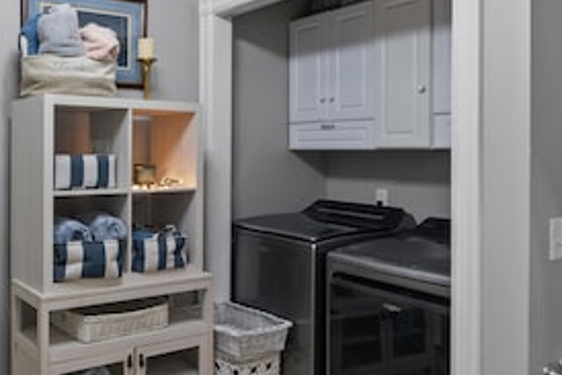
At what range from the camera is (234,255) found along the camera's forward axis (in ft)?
9.23

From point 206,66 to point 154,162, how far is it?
538 mm

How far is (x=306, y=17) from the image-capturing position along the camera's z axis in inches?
123

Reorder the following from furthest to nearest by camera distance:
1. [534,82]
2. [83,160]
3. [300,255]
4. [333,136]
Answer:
1. [333,136]
2. [300,255]
3. [83,160]
4. [534,82]

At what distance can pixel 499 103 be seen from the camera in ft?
5.80

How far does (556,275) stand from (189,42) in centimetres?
180

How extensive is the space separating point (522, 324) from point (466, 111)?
0.60 meters

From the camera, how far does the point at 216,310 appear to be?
8.93 feet

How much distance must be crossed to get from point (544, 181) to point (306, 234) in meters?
1.00

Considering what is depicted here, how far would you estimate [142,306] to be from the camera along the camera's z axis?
2.43 m

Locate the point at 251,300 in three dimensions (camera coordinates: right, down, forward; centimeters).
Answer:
(-17, 53, 273)

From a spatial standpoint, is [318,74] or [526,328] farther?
[318,74]

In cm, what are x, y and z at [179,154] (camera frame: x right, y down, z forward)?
(-47, -15, 250)

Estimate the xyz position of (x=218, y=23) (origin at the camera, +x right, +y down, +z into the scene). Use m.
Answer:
(-0.32, -0.80, 2.70)

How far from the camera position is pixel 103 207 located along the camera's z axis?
7.73 feet

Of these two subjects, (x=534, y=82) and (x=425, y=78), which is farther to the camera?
(x=425, y=78)

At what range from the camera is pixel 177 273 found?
7.68 feet

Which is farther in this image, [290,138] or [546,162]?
[290,138]

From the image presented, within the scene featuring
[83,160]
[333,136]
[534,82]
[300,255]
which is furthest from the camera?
[333,136]

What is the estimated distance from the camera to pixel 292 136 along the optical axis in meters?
3.18

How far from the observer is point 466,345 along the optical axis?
6.09ft

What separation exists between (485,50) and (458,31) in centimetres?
10

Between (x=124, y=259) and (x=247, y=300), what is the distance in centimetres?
77
